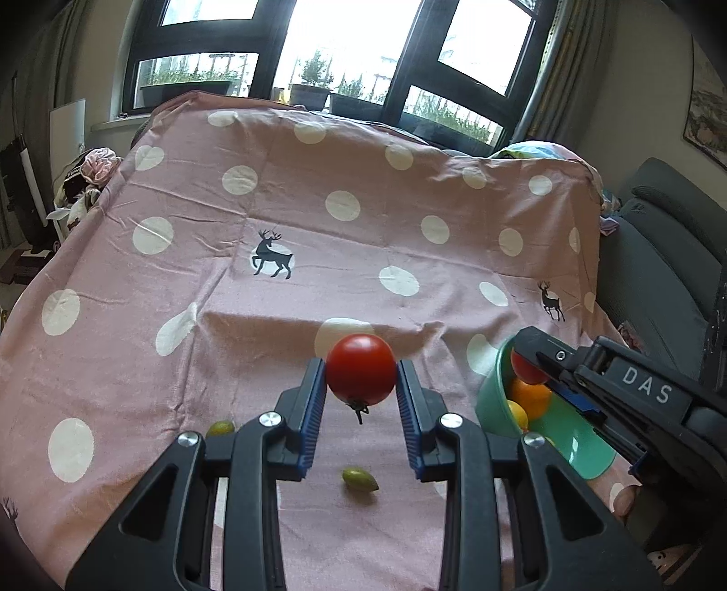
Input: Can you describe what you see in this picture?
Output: My gripper is holding a red tomato above a pink cloth with white spots and deer prints, with small green fruits on the cloth, a green container of fruit on the right, and windows with potted plants behind.
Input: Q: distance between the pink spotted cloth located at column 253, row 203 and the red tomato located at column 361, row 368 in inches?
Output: 16.1 inches.
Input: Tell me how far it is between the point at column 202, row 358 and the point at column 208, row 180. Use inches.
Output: 13.0 inches.
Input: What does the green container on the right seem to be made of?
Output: The green container seems to be made of plastic.
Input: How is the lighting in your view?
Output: Bright daylight comes through the windows at the back and looks washed out, while the rest of the room is dimmer.
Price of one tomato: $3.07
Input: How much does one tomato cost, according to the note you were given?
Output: One tomato costs $3.07.
